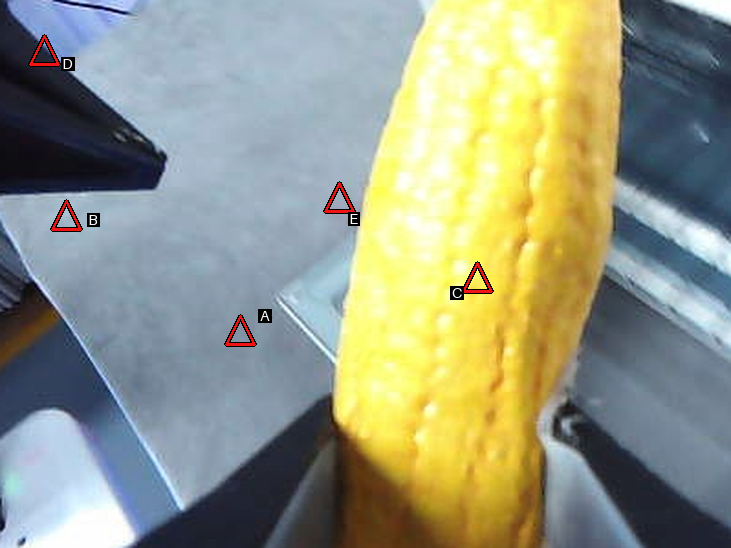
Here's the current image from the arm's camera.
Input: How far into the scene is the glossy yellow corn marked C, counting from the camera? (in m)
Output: I'd estimate 0.109 meters.
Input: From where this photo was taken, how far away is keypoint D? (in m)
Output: Depth: 0.235 meters.
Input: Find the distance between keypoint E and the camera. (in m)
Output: I'd estimate 0.568 meters.
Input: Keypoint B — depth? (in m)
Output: 0.667 meters from the camera.
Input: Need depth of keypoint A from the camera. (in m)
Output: 0.529 meters from the camera.
